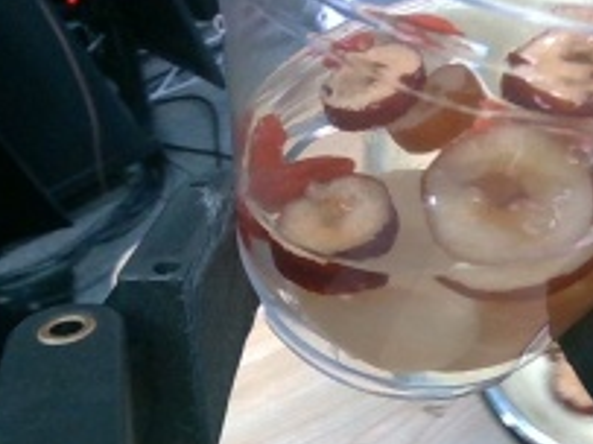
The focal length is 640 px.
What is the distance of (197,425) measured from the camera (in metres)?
0.084

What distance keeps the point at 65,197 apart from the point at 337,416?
4.433ft

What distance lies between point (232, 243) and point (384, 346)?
0.086 ft

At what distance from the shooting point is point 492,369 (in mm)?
87

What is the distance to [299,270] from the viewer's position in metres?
0.082

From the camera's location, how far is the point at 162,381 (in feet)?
0.269

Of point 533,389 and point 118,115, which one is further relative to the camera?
point 118,115

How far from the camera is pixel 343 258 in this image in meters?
0.077

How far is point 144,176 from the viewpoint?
64.20 inches

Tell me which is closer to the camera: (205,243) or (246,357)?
(205,243)

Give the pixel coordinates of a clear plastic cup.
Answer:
(483, 182)

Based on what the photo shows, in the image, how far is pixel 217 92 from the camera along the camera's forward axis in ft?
5.956

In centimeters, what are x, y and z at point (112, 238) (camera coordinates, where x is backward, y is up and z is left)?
(-151.6, -3.6, 42.5)

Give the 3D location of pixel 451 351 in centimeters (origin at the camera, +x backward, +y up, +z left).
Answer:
(-8.3, -1.7, -2.1)

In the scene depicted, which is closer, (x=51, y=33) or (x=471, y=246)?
(x=471, y=246)

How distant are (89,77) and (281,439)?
1.189m

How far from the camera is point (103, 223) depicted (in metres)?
1.560

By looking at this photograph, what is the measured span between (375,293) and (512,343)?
2.1 centimetres
